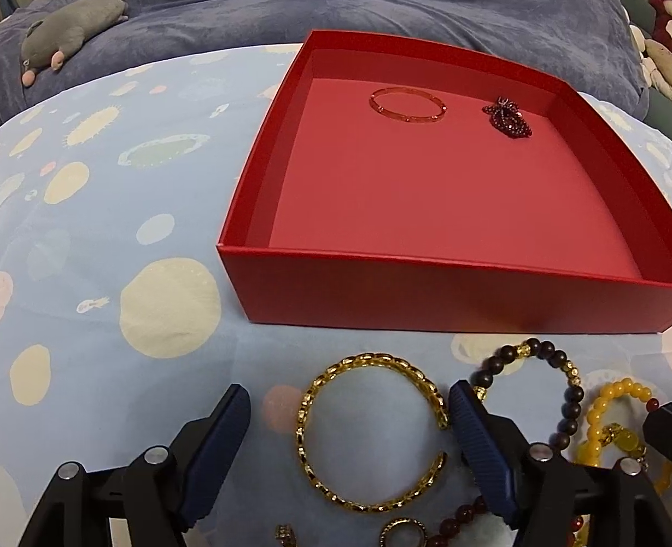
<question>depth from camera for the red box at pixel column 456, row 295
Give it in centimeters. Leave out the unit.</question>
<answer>11</answer>
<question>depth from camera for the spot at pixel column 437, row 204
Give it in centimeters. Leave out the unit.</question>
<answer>18</answer>
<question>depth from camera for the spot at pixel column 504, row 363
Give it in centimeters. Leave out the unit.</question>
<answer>13</answer>
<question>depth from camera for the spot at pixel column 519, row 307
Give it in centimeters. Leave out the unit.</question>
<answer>11</answer>
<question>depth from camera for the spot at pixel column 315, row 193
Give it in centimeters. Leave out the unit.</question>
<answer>18</answer>
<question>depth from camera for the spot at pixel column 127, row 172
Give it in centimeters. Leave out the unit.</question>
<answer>19</answer>
